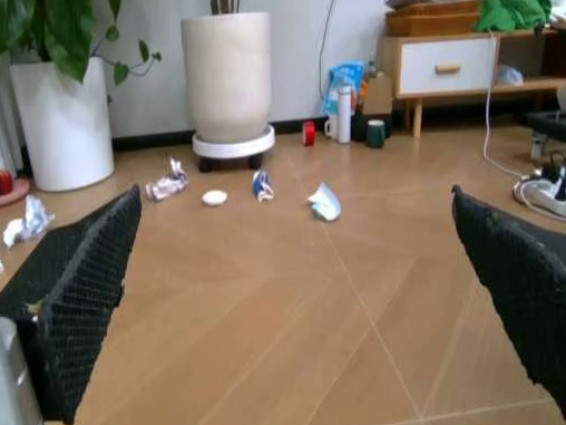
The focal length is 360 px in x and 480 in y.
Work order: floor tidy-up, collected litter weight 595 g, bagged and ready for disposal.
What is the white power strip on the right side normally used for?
It is used to plug several electrical devices into one outlet.

Check: pixel (0, 163) nearer than 3m to camera?
Yes.

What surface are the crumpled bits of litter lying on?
A brown wood-look floor

depth from camera for pixel (135, 288)
(Unit: metres)
0.92

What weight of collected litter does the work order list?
The work order lists 595 g of collected litter.

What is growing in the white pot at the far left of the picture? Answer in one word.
Plant

Compute the depth of the paper wad seen at (25, 223) in camera coordinates. (Unit: metres)
1.17

